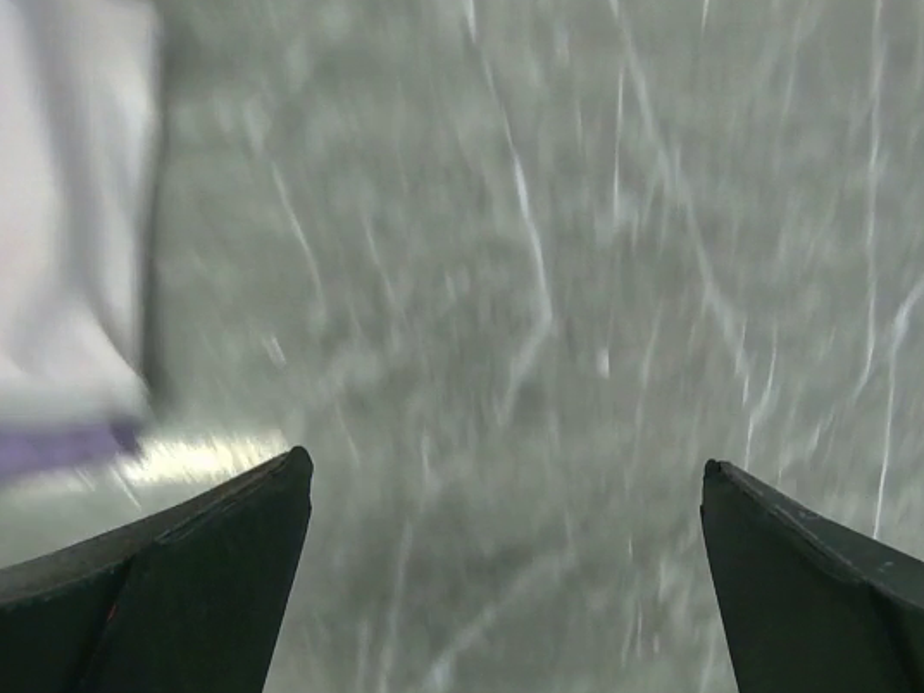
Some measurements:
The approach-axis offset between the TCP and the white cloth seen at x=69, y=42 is 229 mm.
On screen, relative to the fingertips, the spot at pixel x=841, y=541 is lower.
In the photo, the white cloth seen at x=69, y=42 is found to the left of the gripper.
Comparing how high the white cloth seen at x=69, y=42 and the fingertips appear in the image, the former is higher.
